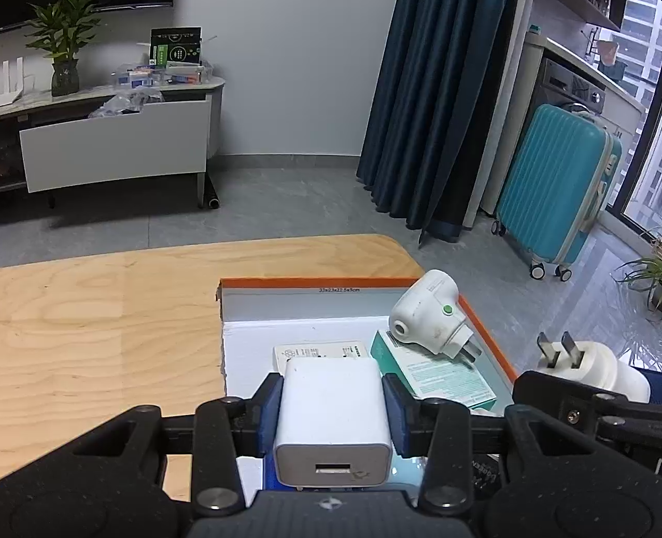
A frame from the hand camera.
Prompt: camera distance: point (343, 56) less than point (309, 307)? Answer in JSON.
Response: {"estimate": false}

Prompt: How far is point (282, 190) located from point (318, 347)? Answer in m. Answer in JSON.
Response: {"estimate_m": 1.31}

Prompt: Which is the closer of the two, point (528, 176) or point (305, 107)? Answer in JSON.
Response: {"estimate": "point (528, 176)"}

Prompt: Which one is more in the foreground, point (282, 190) or point (318, 347)? Answer in JSON.
Response: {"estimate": "point (318, 347)"}

Prompt: Could you work out the distance between point (305, 107) and point (309, 307)? Answer in m. Answer in JSON.
Response: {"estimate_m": 1.45}

